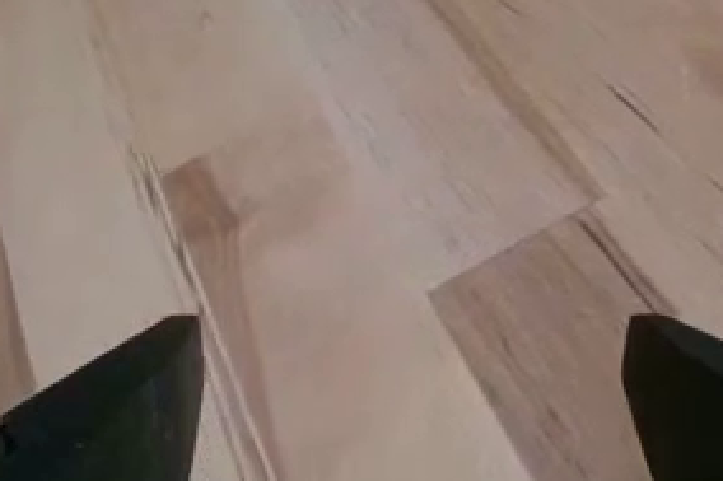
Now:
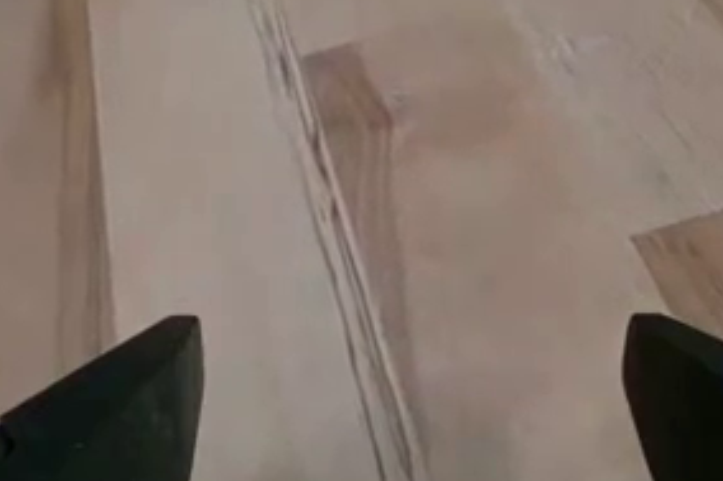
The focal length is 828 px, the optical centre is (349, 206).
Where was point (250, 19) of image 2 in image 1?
[117, 146]
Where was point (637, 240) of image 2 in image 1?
[432, 294]
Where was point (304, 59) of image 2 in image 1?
[164, 178]
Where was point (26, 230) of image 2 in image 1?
out of view
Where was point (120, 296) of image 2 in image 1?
hidden
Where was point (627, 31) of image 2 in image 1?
[416, 106]
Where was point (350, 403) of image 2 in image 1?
[229, 469]
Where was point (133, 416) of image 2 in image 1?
on the gripper
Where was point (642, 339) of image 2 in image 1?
on the gripper
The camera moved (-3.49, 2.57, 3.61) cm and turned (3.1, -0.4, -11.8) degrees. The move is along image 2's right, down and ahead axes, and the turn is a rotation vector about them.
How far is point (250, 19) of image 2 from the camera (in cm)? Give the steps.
Match in image 1: (117, 146)
Lens distortion: small
Without the rotation = (117, 146) rotated by (-3.1, 0.4, 11.8) degrees = (137, 145)
Shift in y = 145 - 19 = 126 px
Pixels from centre = 145 - 206 = -61 px
Depth = (focal length * move down - pixels from centre * move ahead) / shift = (828 * 2.57 - (-61) * 3.61) / 126 = (2127.96 - (-220.21)) / 126 = 2348.17 / 126 = 18.6 cm
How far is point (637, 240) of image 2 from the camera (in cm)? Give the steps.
Match in image 1: (432, 294)
Lens distortion: small
Without the rotation = (432, 294) rotated by (-3.1, 0.4, 11.8) degrees = (414, 355)
Shift in x = 414 - 637 = -223 px
Pixels from centre = 414 - 349 = 65 px
Depth = (focal length * move right - pixels from centre * move ahead) / shift = (828 * (-3.49) - 65 * 3.61) / (-223) = (-2889.72 - 234.65) / (-223) = -3124.37 / (-223) = 14.0 cm
